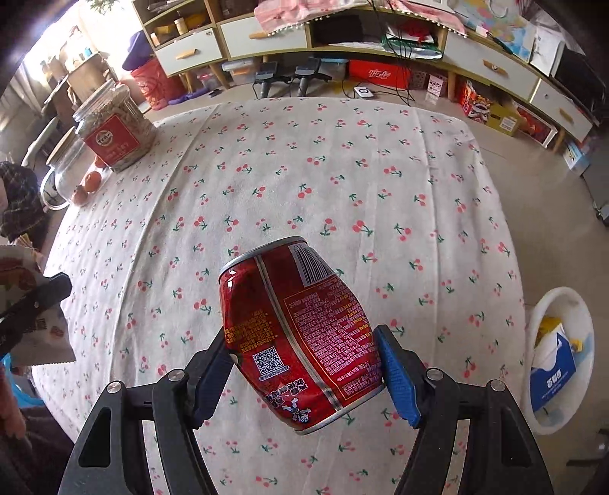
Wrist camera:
Question: How much distance separates the camera from pixel column 315, row 148?
Answer: 9.3 inches

Question: Which one's further back, pixel column 255, row 263 or pixel column 398, row 441?
Answer: Pixel column 398, row 441

Question: Work out how far pixel column 354, row 234 is from the camera's viewpoint.
Answer: 7.7 inches

Question: Who's closer to the camera, pixel column 318, row 85 or pixel column 369, row 297?
Answer: Pixel column 369, row 297

Question: What is the depth value of pixel column 137, row 173?
Answer: 10.5 inches

Question: So how far is pixel column 255, row 263 from pixel column 354, row 234?
Answer: 4.7 inches

